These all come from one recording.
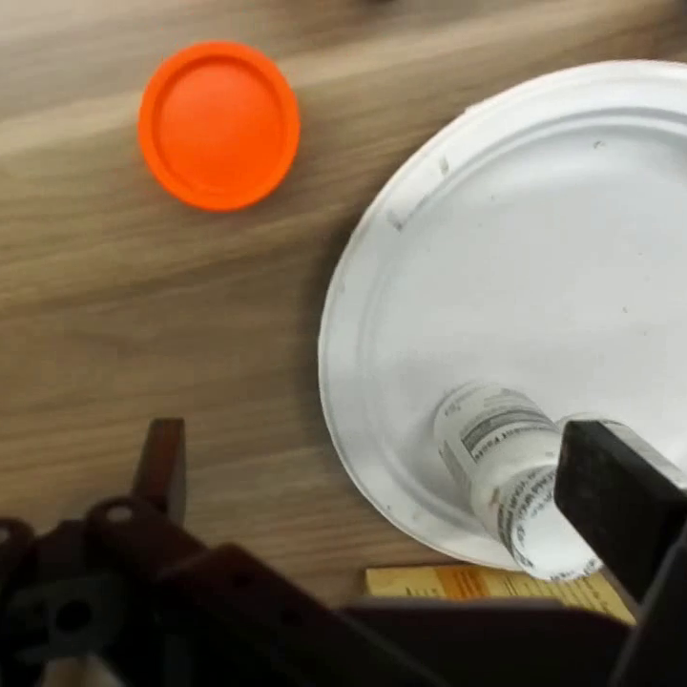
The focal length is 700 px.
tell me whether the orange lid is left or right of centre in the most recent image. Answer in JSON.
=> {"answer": "left"}
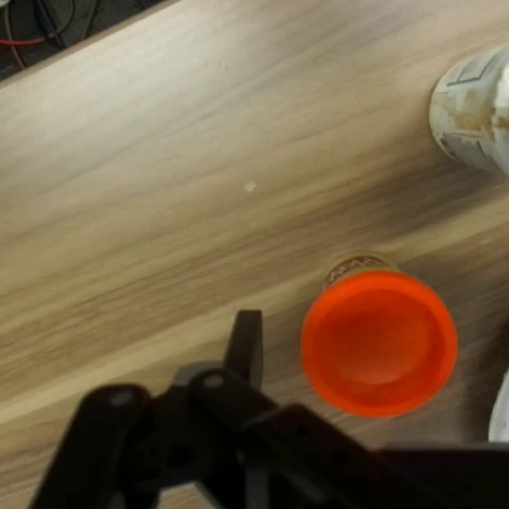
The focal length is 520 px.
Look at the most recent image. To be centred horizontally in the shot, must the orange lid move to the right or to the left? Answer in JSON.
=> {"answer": "left"}
